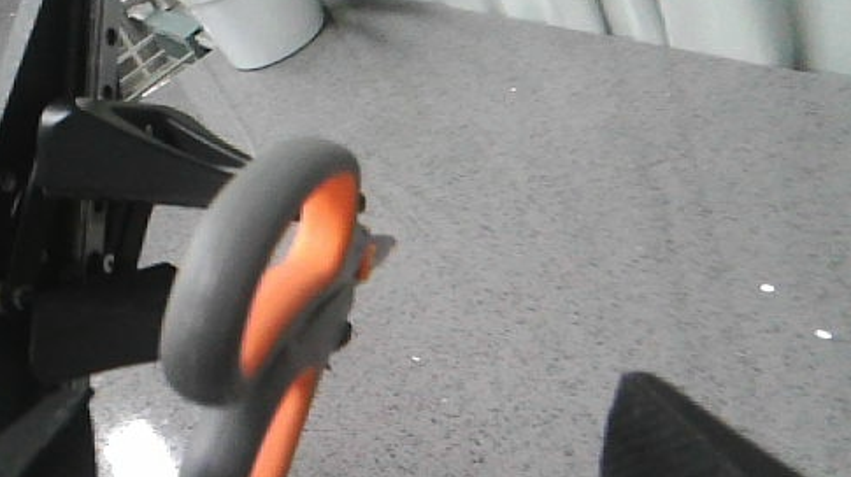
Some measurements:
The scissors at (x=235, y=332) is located 1.0 inches from the end effector's fingertips.
